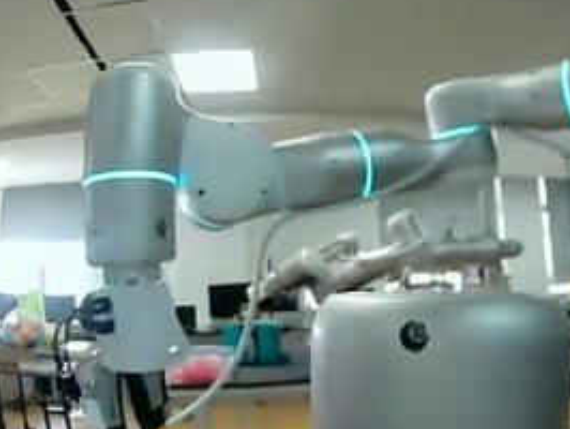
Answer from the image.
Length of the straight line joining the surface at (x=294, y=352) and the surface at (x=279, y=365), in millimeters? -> Approx. 287 mm
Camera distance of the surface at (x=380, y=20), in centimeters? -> Approx. 262.3 cm
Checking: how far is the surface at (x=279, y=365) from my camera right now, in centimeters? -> Approx. 170.1 cm
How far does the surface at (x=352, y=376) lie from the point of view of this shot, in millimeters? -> Approx. 74 mm
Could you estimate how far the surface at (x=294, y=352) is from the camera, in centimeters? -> Approx. 197.8 cm
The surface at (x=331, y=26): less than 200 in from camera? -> Yes
